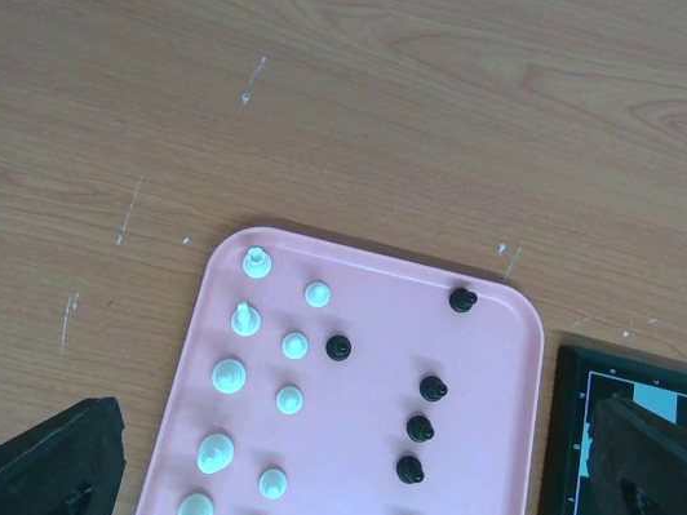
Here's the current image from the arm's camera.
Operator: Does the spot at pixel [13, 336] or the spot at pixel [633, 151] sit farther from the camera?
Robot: spot at pixel [633, 151]
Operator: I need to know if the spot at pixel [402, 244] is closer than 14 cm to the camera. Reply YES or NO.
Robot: NO
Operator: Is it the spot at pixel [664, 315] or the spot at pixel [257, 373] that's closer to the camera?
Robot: spot at pixel [257, 373]
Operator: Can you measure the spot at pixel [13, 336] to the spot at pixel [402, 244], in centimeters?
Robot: 24.2
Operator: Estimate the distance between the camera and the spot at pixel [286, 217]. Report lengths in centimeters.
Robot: 33.3
